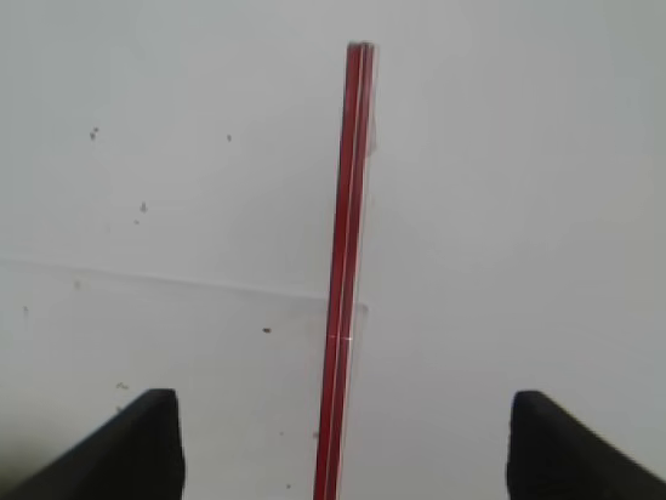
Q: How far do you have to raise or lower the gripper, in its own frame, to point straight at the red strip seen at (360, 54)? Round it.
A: up by 7 centimetres
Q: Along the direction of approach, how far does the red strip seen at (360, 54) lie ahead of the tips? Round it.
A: ~15 centimetres
